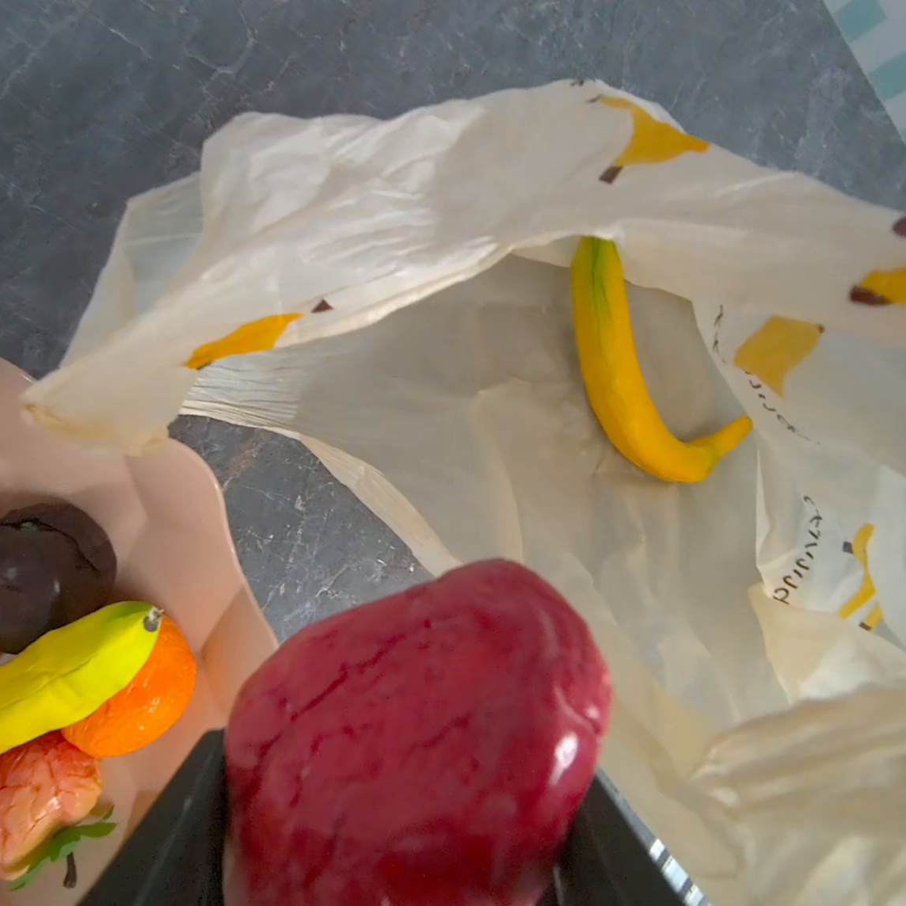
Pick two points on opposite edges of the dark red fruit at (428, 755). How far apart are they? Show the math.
Actual span ≈ 5.2 cm
Endpoints: (226, 755), (599, 755)
Apparent span = 599 − 226 = 373 px
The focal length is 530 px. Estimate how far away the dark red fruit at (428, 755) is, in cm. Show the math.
Distance = focal length × actual span ÷ apparent span = 530 × 5.2 ÷ 373 = 7.4 cm
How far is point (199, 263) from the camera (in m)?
0.137
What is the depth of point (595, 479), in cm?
36.4
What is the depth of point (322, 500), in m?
0.314
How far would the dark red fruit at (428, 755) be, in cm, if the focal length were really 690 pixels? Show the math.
Distance = focal length × actual span ÷ apparent span = 690 × 5.2 ÷ 373 = 9.6 cm
